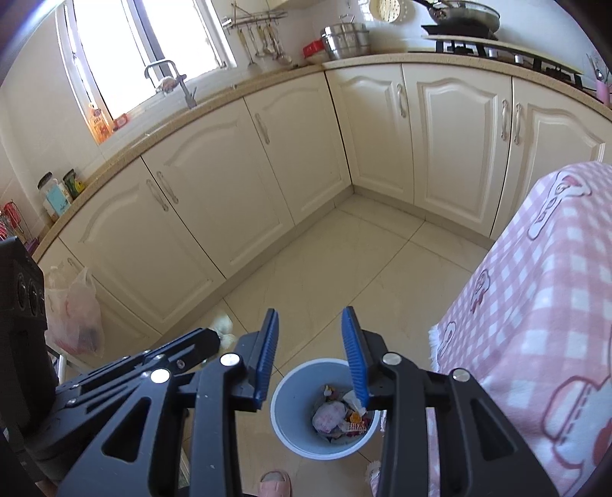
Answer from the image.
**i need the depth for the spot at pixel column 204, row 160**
It's roughly 0.740 m from the lens.

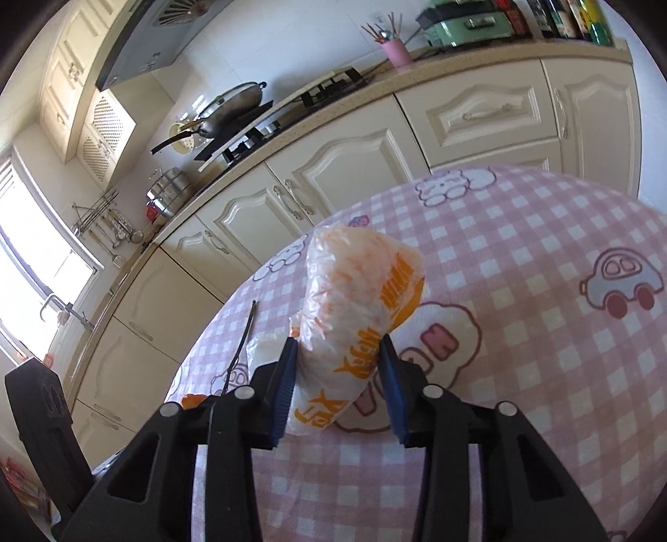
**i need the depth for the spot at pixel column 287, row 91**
It's roughly 0.948 m from the lens.

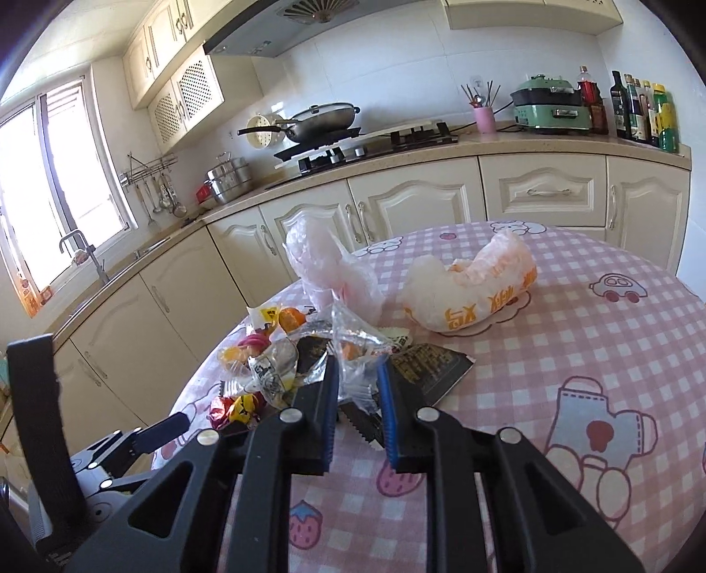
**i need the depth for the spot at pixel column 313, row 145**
It's roughly 0.953 m from the lens.

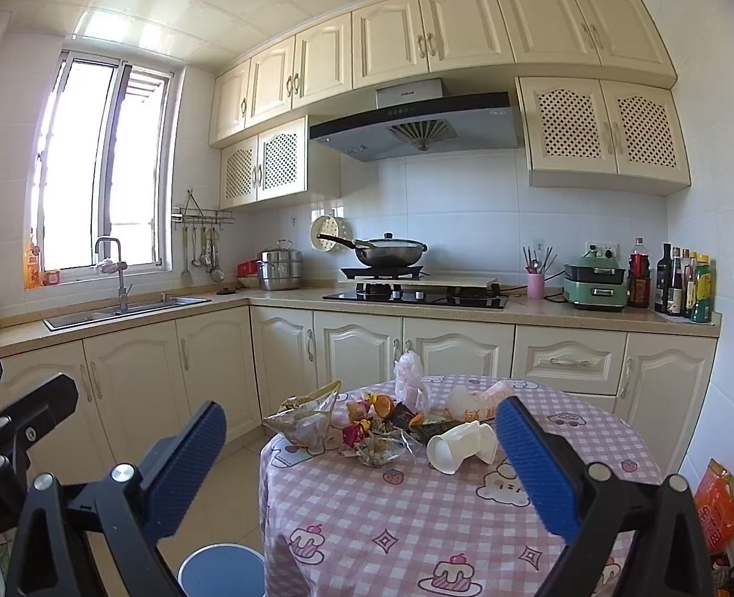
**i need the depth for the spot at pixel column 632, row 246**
It's roughly 1.192 m from the lens.

